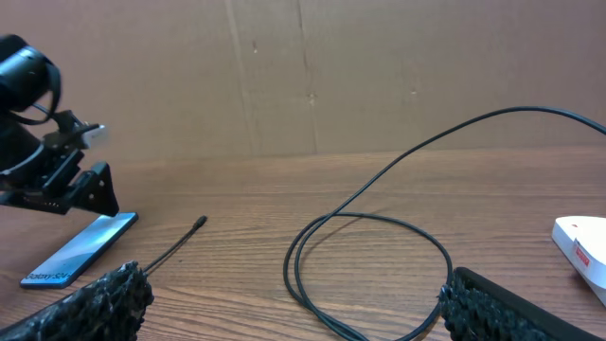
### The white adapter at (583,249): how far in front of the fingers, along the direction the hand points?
0.145 m.

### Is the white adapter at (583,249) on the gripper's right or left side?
Right.

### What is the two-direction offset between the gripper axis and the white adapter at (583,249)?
Right by 0.249 m / down by 0.105 m.

